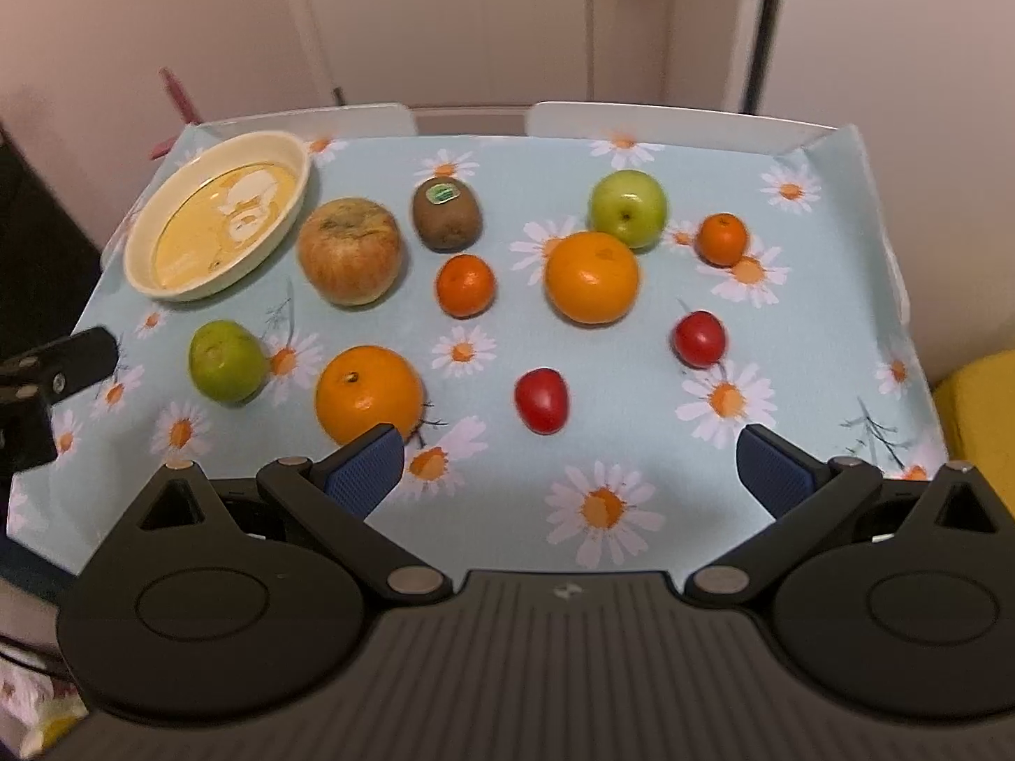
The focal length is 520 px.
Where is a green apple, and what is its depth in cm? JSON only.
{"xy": [627, 207], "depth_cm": 33.4}
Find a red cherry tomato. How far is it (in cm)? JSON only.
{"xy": [542, 401], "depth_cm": 27.5}
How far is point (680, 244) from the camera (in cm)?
36.9
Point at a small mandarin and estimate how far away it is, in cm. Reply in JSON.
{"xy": [466, 285], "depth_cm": 31.7}
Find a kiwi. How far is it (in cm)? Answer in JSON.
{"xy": [446, 213], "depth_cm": 34.8}
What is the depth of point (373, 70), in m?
1.335
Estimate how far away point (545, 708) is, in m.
0.037
